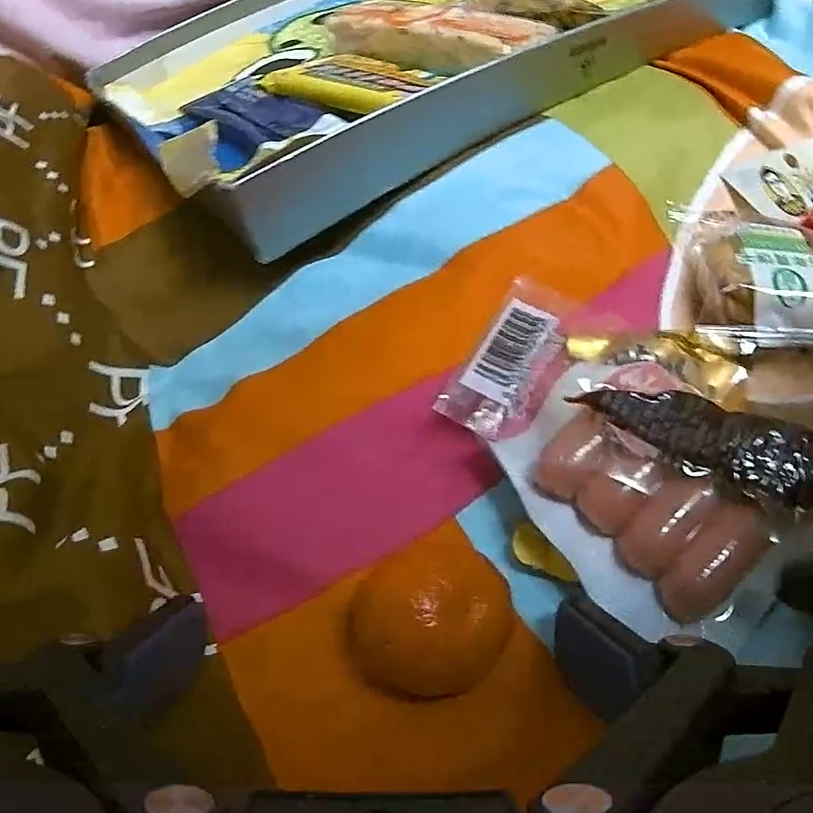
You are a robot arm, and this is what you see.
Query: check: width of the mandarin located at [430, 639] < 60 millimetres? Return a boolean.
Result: true
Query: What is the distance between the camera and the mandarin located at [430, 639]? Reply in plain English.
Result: The mandarin located at [430, 639] lies at roughly 143 millimetres from the camera.
